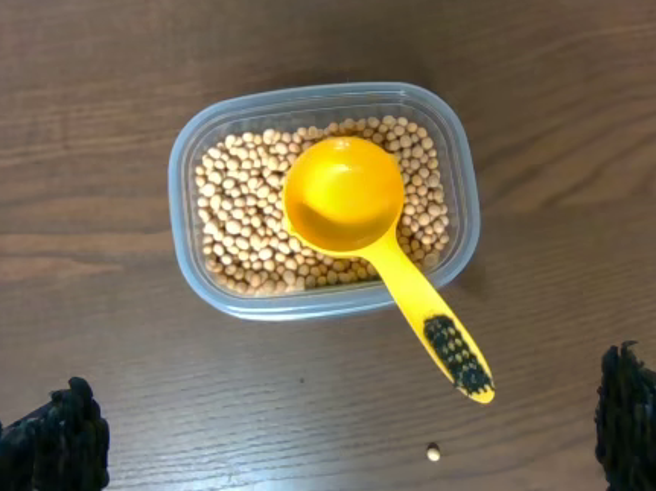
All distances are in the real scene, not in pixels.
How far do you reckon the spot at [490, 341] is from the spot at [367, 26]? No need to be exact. Roughly 23 centimeters.
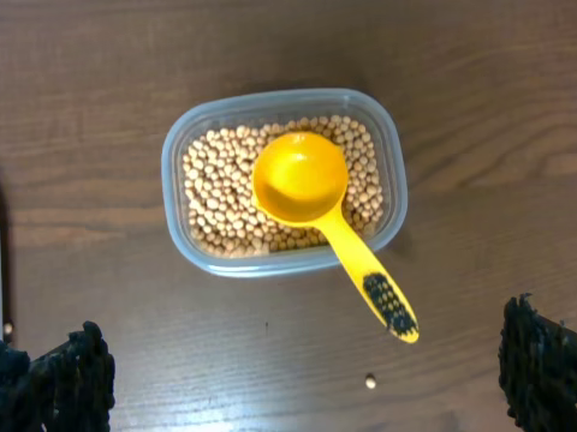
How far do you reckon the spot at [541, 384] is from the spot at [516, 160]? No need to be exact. Roughly 32 centimeters.
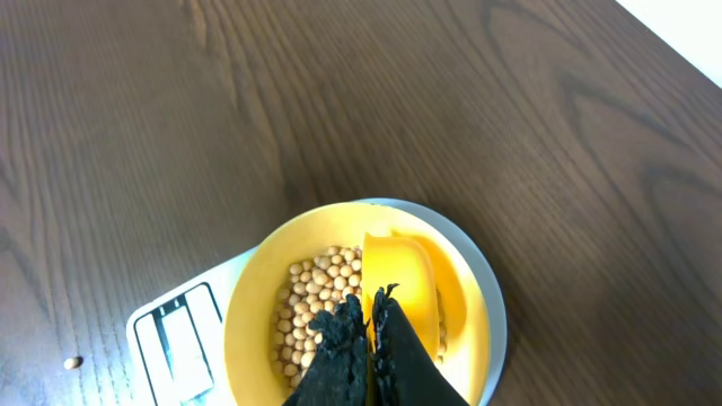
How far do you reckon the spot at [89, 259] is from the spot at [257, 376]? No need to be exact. Roughly 17 centimeters.
